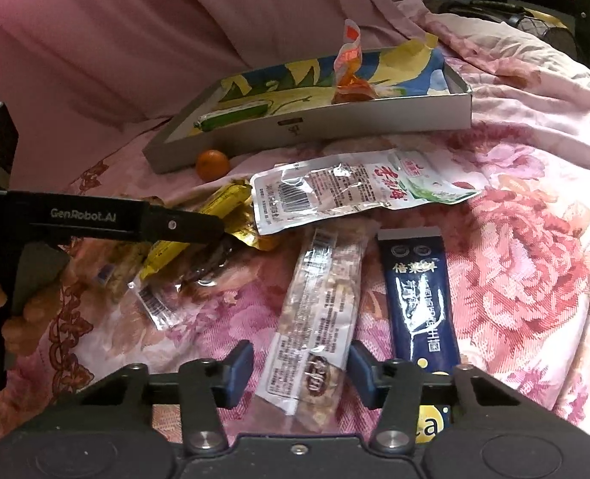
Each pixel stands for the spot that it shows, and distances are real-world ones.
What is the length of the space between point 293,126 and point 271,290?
159 mm

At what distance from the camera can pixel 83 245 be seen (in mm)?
264

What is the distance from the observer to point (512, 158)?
24.7 cm

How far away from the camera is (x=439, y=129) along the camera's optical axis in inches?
10.07

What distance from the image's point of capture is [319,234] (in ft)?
0.664

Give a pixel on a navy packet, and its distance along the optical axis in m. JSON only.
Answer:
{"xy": [420, 293], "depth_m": 0.174}

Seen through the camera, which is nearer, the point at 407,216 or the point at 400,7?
the point at 407,216

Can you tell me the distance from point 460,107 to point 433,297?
0.176 meters

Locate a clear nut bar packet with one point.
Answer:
(322, 301)

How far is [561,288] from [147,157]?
410 millimetres

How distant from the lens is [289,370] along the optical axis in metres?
0.125

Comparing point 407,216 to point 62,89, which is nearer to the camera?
point 407,216

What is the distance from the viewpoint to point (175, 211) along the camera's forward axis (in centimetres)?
16.3

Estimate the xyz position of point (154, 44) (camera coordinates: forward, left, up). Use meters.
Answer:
(0.445, 0.244, 0.349)

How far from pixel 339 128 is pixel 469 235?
0.148 meters

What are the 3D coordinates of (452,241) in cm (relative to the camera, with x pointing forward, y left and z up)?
(20.2, -10.9, 0.0)

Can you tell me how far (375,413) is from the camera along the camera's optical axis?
138 mm

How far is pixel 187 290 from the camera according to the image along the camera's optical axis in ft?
0.726

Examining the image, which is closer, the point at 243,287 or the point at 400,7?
the point at 243,287
